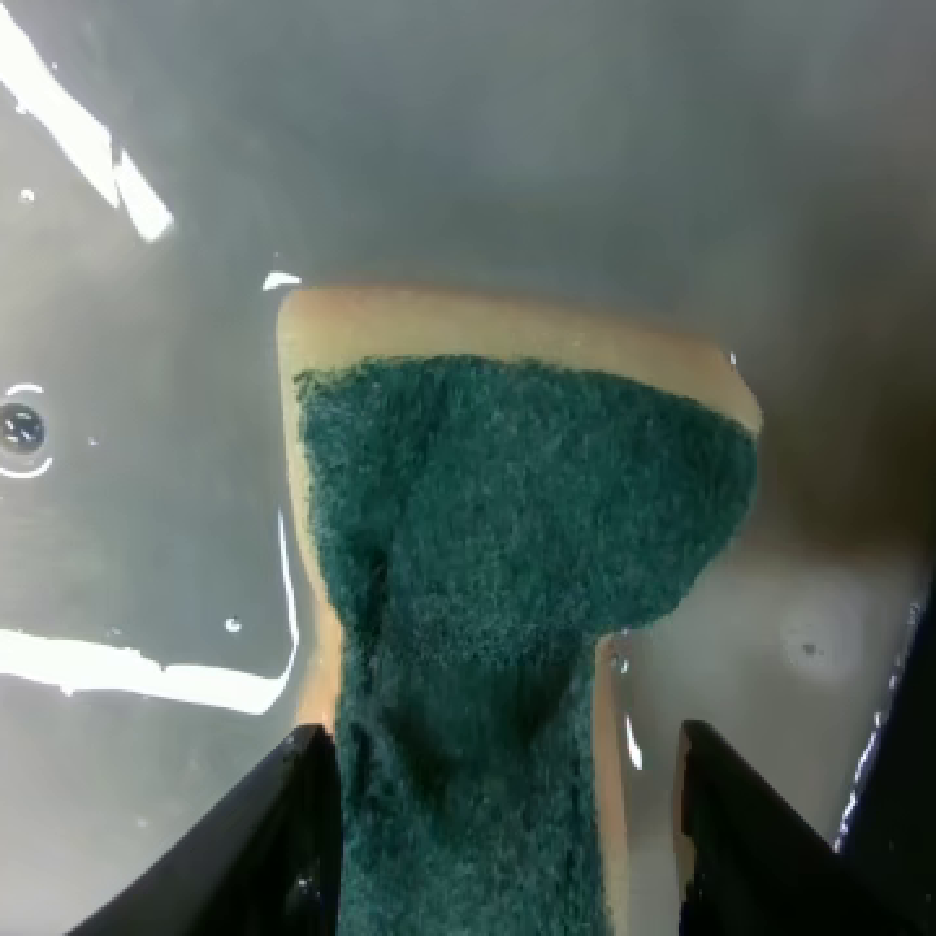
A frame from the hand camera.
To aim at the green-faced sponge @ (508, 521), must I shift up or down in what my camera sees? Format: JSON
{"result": "up"}
